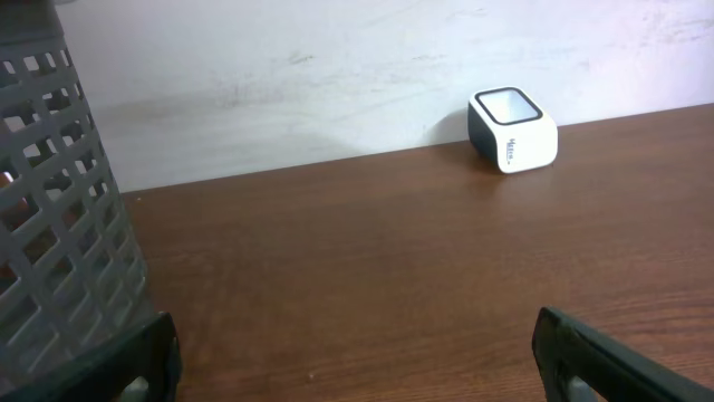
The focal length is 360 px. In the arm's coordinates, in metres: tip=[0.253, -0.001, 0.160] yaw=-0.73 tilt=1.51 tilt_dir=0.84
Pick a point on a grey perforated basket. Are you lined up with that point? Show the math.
Grey perforated basket: at (73, 266)
Going straight down, the gripper lands: below the image
Gap right in the image ~ -0.206 m
Gap up in the image ~ 0.128 m
Image right, in the arm's axes = (cos(yaw), sin(yaw)) = (cos(-0.73), sin(-0.73)) = (0.745, -0.667)
Image up, in the arm's axes = (-sin(yaw), cos(yaw)) = (0.667, 0.745)
Move = gap right * image right + gap up * image up = -0.206 * (0.745, -0.667) + 0.128 * (0.667, 0.745) = (-0.068, 0.233) m
Goal = tip + move = (0.253, -0.001) + (-0.068, 0.233) = (0.185, 0.232) m
Length of the move = sqrt((-0.068)**2 + 0.233**2) = 0.243 m
Lined up (within 0.02 m)? 0.243 >= 0.02, so no
